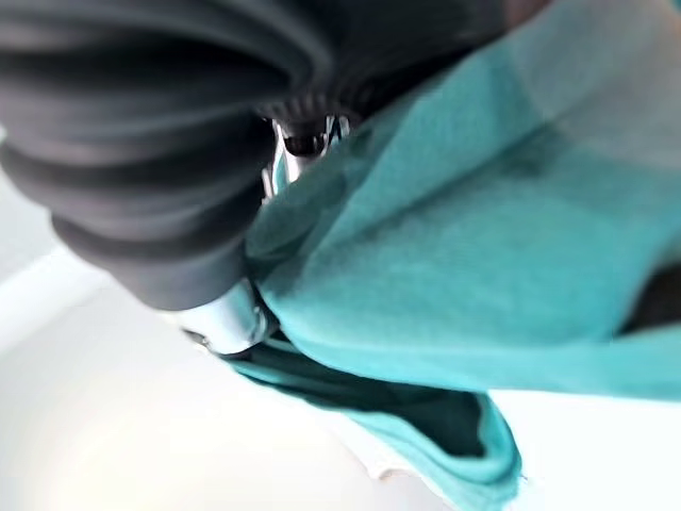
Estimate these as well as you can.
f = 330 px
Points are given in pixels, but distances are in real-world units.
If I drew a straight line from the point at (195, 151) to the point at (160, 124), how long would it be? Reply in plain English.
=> The actual distance between the point at (195, 151) and the point at (160, 124) is close to 0.3 inches.
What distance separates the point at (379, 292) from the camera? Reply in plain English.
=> The z-distance from the camera to the point at (379, 292) is 3.2 inches.
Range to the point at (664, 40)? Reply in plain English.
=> From where the picture was taken, the point at (664, 40) is about 2.5 inches away.
